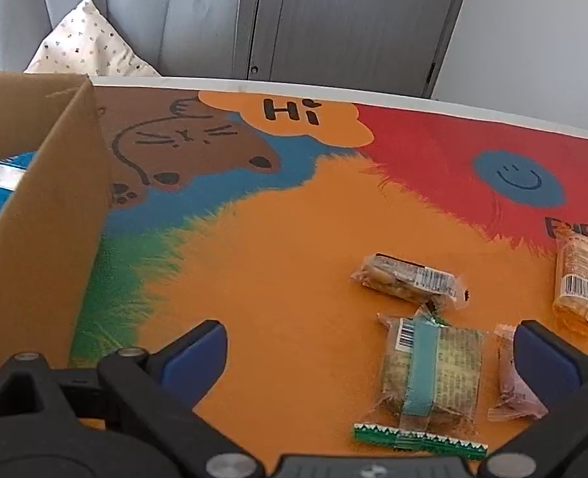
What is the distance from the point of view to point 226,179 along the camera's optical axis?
342mm

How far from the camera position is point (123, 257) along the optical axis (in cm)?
27.4

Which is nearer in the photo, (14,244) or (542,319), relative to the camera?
(14,244)

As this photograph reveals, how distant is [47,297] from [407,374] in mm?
162

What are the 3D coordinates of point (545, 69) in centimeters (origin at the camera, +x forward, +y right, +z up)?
(118.1, 71.3, 49.1)

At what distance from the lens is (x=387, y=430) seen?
20.4 centimetres

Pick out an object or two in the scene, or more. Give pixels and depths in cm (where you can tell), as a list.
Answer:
- brown nut bar [410,280]: 26.4 cm
- green-banded biscuit pack [432,370]: 21.6 cm
- pink pack [509,383]
- cardboard box [27,232]: 15.7 cm
- orange cracker pack [583,287]: 26.7 cm

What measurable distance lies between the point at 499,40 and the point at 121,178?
1.514 m

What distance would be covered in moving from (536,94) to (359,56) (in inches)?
33.77

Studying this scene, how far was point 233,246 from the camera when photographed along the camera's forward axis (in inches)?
11.61

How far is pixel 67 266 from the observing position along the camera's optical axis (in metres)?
0.195

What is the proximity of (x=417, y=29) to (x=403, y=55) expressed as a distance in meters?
0.126

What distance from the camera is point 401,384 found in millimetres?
213

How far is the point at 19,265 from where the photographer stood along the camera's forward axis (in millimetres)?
150

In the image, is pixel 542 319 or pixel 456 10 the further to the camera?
pixel 456 10

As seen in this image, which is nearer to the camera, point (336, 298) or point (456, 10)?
point (336, 298)

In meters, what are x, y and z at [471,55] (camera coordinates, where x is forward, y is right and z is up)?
(1.640, 0.661, 0.703)

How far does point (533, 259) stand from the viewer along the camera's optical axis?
320 mm
